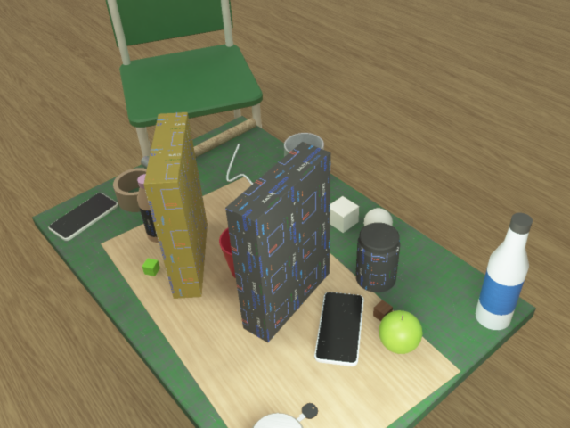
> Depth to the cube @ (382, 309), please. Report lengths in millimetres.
1047
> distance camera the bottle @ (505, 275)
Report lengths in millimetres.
946
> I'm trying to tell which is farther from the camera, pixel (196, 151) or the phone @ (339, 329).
pixel (196, 151)
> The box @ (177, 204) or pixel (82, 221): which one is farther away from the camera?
pixel (82, 221)
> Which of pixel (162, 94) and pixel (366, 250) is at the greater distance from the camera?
pixel (162, 94)
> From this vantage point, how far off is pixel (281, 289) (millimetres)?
998
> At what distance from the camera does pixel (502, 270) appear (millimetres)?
945
